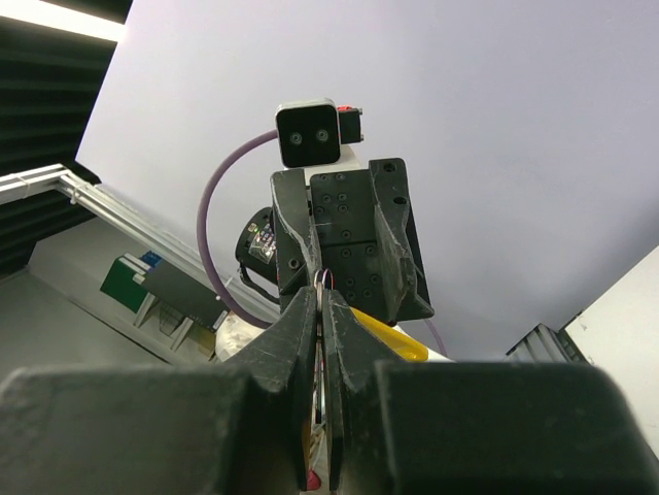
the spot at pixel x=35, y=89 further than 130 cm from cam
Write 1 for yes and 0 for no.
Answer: 1
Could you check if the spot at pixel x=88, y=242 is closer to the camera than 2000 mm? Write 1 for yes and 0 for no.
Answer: 0
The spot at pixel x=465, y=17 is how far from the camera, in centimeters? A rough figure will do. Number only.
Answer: 60
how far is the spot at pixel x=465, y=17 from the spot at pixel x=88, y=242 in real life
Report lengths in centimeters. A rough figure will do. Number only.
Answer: 319
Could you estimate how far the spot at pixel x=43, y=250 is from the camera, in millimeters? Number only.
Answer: 2953
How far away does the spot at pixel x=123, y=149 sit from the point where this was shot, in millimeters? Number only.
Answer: 753
